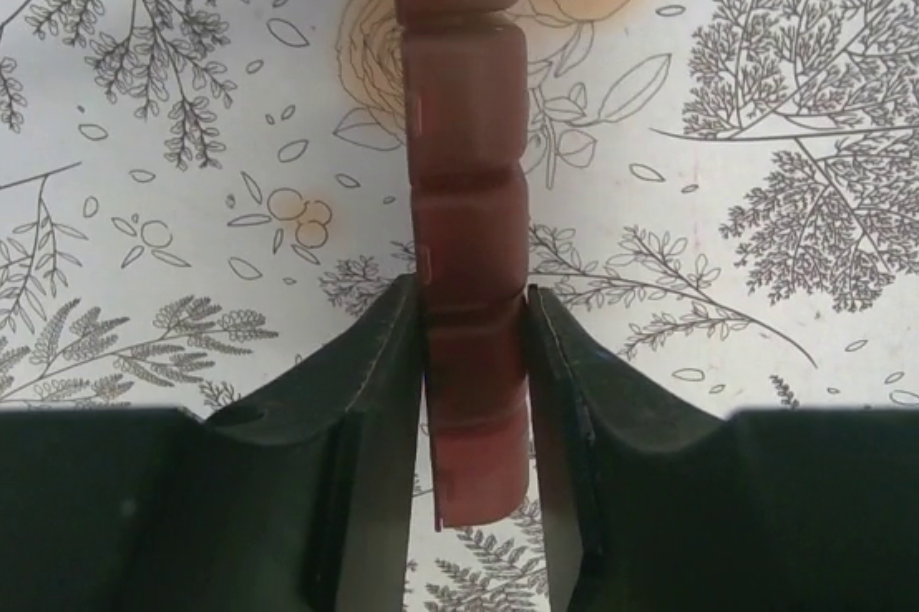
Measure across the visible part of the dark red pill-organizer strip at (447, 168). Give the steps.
True size ≈ 2.1 cm
Endpoints: (408, 172), (520, 163)
Size in the image = √((520 - 408)² + (172 - 163)²) = 112 px
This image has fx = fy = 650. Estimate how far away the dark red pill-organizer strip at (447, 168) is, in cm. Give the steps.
Depth = focal length × true size / size in the image = 650 × 2.1 / 112 = 12.2 cm
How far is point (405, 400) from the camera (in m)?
0.10
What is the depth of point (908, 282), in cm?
16.2
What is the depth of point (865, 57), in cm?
14.2
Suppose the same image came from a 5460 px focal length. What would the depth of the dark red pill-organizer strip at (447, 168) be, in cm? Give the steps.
Depth = focal length × true size / size in the image = 5460 × 2.1 / 112 = 102.4 cm
